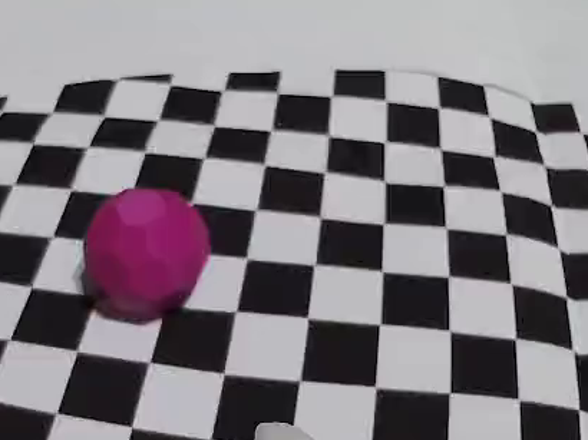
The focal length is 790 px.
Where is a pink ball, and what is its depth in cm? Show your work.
Location: (148, 238)
Opposite edges: (147, 189), (147, 318)
Size in pixels = 318 - 189 = 129 px
Actual size ≈ 3.5 cm
Depth = focal length × actual size / size in pixels = 790 × 3.5 / 129 = 21.4 cm
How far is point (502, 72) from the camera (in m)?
0.282
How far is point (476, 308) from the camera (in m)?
0.212
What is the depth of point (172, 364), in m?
0.209
